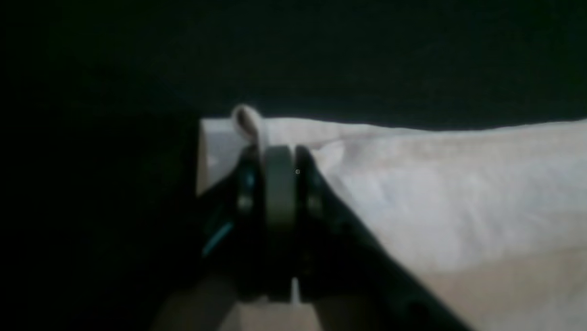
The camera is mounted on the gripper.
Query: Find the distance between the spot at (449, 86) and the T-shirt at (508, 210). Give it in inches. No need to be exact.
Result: around 2 inches
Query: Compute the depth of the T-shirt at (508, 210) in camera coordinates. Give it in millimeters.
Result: around 157 millimeters
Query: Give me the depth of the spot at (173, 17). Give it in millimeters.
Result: around 141 millimeters
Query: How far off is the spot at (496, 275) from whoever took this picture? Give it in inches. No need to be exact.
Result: around 6 inches
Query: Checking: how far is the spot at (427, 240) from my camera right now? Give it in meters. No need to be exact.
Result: around 0.15 meters
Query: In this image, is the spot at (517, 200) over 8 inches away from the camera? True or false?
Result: false
